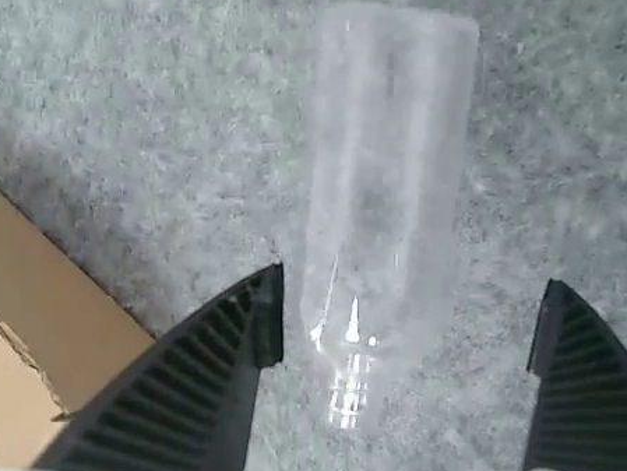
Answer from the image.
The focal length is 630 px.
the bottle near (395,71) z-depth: 19.7 centimeters
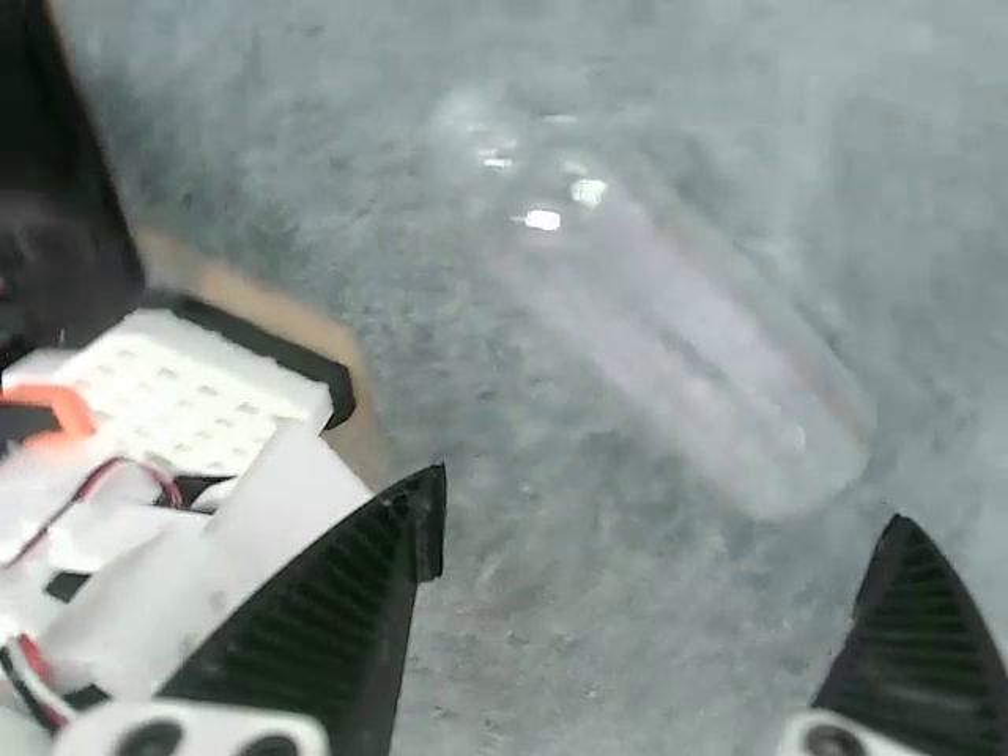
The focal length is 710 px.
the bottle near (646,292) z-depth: 17.7 centimeters
